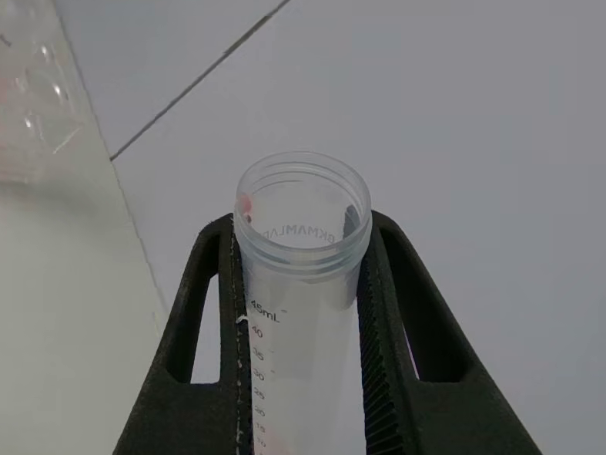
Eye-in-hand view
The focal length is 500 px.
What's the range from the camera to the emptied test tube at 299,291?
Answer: 5.9 inches.
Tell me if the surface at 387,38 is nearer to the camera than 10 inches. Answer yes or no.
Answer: No.
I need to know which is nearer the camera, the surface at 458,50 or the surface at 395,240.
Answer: The surface at 395,240.
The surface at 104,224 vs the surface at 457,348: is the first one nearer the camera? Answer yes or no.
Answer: No.
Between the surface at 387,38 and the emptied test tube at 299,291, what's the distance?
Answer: 9.7 inches.
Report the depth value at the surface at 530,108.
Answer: 11.8 inches.
